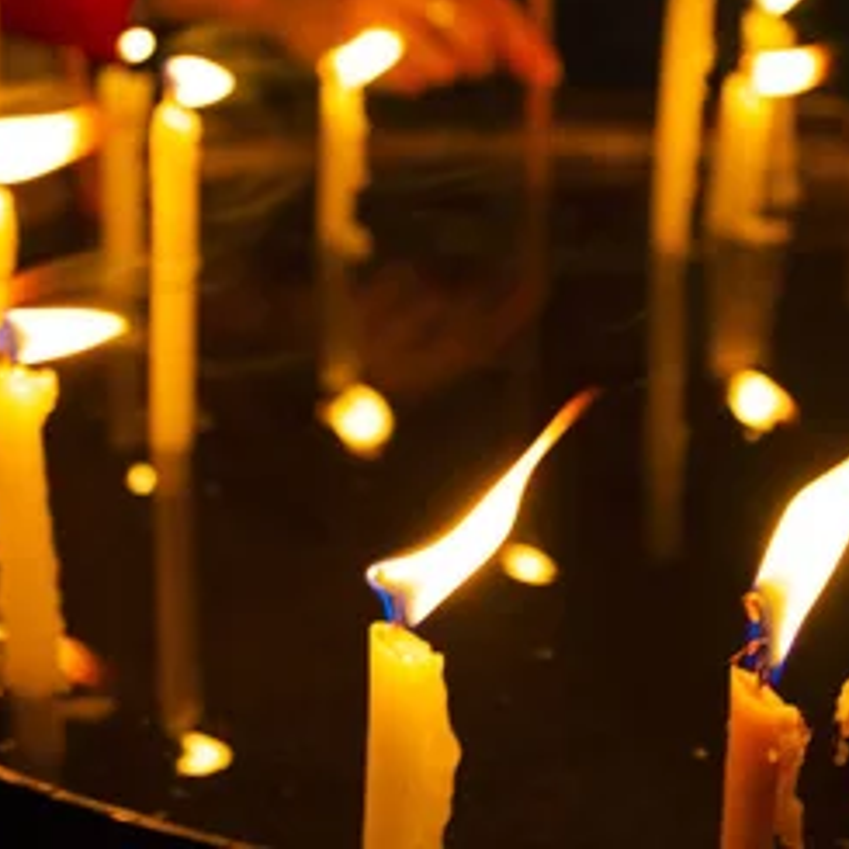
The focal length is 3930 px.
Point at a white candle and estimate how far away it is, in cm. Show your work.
Pixel: (178, 251)
Edges: (168, 455), (188, 57)
Size in pixels = √((188 - 168)² + (455 - 57)²) = 399 px
True size ≈ 15.0 cm
Depth = focal length × true size / size in pixels = 3930 × 15.0 / 399 = 147.7 cm
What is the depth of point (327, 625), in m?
1.367
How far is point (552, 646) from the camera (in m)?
1.354
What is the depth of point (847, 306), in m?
1.669
